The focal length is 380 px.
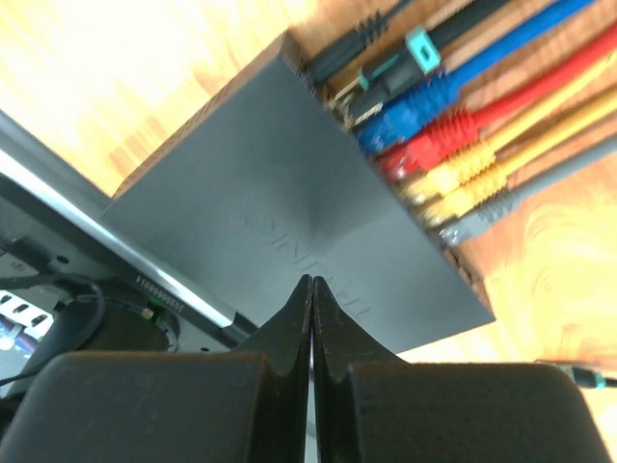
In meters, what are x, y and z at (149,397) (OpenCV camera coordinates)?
(-0.013, 0.013, 0.030)

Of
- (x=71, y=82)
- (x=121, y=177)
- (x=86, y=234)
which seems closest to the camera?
(x=71, y=82)

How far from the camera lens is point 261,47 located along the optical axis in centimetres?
12.4

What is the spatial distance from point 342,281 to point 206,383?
0.137 meters

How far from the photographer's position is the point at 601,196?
157mm

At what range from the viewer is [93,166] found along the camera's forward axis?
160mm

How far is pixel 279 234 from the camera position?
0.148 m

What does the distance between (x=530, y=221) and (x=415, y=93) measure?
9.3 centimetres

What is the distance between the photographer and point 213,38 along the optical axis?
123 mm

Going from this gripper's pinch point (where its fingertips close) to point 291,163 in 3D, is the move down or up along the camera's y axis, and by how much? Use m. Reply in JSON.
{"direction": "up", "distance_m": 0.044}

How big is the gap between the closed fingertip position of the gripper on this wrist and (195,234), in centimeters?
5.1

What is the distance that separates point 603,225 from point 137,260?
231mm

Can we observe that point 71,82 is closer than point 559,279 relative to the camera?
Yes

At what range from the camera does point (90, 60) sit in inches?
5.11

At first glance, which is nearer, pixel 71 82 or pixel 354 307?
pixel 71 82

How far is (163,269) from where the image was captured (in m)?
0.209

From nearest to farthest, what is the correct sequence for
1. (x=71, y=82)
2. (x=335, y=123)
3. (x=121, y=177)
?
(x=335, y=123) < (x=71, y=82) < (x=121, y=177)

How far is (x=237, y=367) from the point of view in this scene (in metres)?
0.032

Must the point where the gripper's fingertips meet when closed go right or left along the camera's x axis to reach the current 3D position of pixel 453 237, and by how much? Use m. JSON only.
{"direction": "right", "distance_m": 0.059}

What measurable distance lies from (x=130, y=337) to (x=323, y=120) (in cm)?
15.5

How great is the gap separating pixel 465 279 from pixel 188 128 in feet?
0.417

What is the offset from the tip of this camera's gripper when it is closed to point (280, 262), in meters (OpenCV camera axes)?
(-0.014, -0.008, 0.010)

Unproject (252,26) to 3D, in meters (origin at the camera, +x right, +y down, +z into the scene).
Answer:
(-0.020, -0.067, 0.120)

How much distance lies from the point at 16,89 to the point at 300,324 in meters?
0.139

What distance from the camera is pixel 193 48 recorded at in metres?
0.125

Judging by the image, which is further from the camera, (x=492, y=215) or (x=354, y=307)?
(x=354, y=307)

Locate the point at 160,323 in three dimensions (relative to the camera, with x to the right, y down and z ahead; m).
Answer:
(-0.088, 0.051, 0.214)
